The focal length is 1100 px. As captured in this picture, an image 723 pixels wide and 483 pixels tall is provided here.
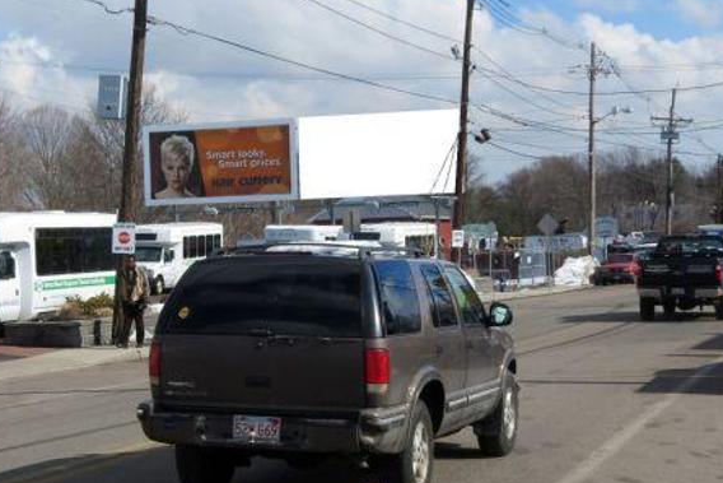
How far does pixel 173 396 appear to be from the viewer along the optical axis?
7497mm

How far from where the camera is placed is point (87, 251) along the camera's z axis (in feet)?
95.5

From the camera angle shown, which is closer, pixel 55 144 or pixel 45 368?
pixel 45 368

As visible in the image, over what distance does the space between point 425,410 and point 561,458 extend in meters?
2.39

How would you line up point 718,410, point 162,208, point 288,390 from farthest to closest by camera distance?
point 162,208 → point 718,410 → point 288,390

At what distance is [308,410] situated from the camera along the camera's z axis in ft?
23.5

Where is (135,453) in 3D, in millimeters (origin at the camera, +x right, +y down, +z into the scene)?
(-2050, 1917, 9992)

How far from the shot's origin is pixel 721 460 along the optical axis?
9480mm

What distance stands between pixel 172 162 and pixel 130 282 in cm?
3131

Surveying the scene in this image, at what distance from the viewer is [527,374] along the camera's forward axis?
1649cm

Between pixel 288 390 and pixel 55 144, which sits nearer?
pixel 288 390

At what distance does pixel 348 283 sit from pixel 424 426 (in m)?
1.20

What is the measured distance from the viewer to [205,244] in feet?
148

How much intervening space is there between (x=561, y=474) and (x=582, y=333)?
16.2 meters

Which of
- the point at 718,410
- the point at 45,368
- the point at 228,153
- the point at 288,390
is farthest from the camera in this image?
the point at 228,153

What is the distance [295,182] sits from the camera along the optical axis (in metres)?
50.7

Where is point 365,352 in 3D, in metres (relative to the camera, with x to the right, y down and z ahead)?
(0.03, 0.71, 7.05)

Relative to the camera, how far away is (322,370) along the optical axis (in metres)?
7.13

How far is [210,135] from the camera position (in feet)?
172

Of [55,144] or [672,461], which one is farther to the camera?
[55,144]

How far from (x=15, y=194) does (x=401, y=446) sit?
65.9 meters

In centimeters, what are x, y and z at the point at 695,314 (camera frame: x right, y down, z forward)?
(927, 201, 3049)

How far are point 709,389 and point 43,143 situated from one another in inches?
2430
